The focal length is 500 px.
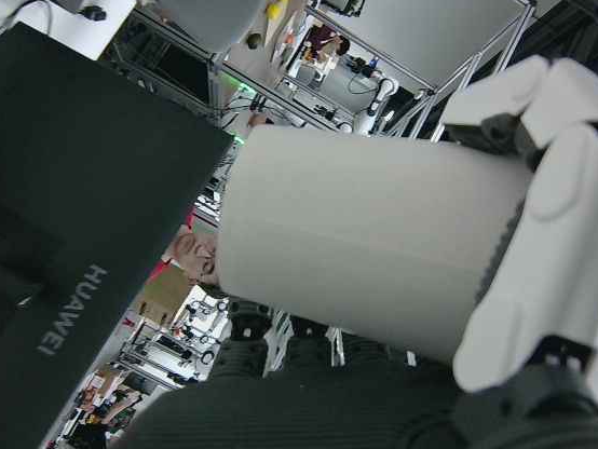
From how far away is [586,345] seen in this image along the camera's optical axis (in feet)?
0.266

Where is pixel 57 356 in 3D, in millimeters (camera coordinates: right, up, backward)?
(-262, -144, -550)

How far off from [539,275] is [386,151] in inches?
2.23

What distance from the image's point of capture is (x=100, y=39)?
108.4 cm

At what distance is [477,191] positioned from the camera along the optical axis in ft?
0.385

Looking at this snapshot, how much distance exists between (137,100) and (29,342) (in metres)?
0.303

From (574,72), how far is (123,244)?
548mm

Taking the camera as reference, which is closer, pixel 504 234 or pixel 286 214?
pixel 504 234

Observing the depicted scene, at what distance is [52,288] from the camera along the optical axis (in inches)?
22.11

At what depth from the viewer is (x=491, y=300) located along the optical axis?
0.090 metres

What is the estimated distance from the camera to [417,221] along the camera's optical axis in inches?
4.65

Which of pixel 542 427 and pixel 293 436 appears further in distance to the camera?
pixel 293 436

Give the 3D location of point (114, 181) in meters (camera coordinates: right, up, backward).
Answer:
(-0.215, 0.050, -0.596)

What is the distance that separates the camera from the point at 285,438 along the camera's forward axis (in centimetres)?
9.6

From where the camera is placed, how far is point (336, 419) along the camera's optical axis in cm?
10.1

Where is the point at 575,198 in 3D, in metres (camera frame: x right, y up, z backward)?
(0.047, 0.004, -0.083)

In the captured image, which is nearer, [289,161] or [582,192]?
[582,192]

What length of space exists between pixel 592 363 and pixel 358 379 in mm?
53

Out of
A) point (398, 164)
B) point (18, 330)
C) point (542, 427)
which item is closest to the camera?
point (542, 427)

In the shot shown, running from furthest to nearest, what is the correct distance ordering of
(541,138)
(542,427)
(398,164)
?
(398,164) → (541,138) → (542,427)

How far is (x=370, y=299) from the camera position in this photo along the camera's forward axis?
12.5 centimetres

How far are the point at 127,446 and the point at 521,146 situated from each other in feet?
0.330
